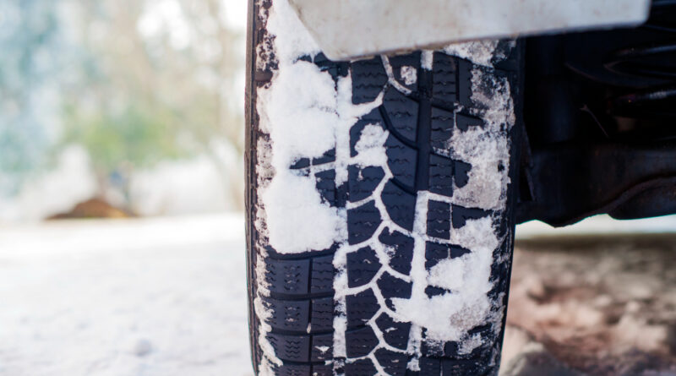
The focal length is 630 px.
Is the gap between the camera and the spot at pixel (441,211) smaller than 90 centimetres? yes
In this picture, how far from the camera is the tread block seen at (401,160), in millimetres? 446 millimetres
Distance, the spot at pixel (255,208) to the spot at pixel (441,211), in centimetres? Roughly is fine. 14 centimetres
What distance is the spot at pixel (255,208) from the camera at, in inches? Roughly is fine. 18 inches
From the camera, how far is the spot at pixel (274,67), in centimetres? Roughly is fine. 45 centimetres
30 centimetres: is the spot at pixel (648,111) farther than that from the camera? yes
